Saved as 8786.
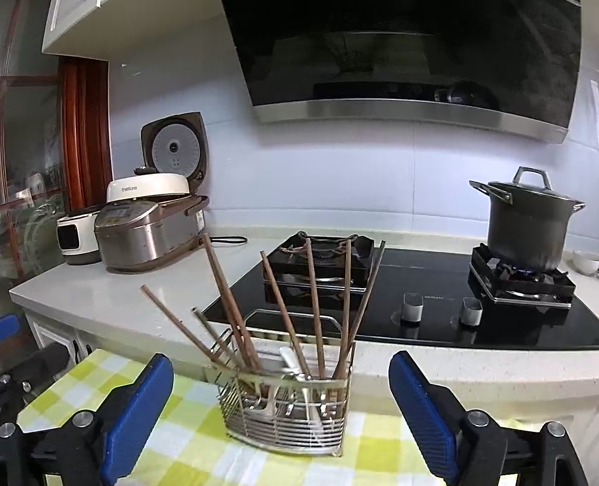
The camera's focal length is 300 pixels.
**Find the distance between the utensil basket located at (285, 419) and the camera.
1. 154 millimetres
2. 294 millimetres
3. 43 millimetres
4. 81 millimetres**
2. 294 millimetres

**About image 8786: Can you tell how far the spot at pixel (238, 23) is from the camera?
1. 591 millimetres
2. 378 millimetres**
1. 591 millimetres

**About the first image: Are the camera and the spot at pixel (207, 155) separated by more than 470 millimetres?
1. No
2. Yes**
2. Yes

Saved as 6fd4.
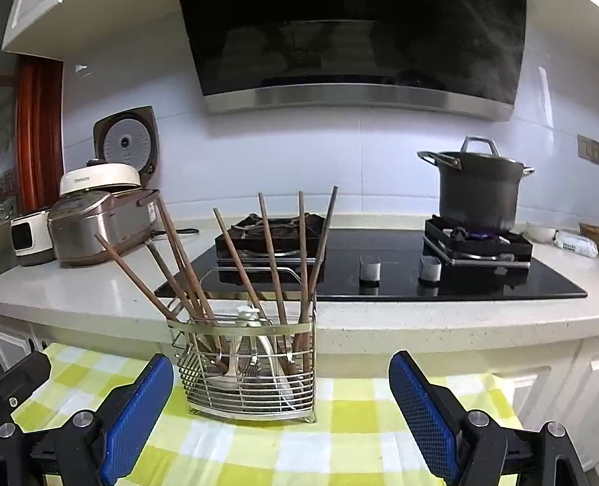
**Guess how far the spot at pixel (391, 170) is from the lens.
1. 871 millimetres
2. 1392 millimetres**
1. 871 millimetres

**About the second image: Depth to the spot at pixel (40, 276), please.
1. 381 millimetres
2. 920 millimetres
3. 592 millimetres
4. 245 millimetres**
3. 592 millimetres

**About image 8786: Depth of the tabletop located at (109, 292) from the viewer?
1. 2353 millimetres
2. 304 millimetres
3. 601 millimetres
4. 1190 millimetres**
3. 601 millimetres

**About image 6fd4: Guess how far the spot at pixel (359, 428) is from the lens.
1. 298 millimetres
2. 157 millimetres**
1. 298 millimetres

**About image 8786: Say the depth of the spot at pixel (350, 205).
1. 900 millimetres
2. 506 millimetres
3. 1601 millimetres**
1. 900 millimetres

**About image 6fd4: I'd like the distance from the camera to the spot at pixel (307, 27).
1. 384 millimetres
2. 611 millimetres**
2. 611 millimetres

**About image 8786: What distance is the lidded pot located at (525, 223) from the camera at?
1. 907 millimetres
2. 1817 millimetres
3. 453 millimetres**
3. 453 millimetres

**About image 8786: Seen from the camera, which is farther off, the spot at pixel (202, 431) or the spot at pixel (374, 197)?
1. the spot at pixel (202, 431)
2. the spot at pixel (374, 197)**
2. the spot at pixel (374, 197)

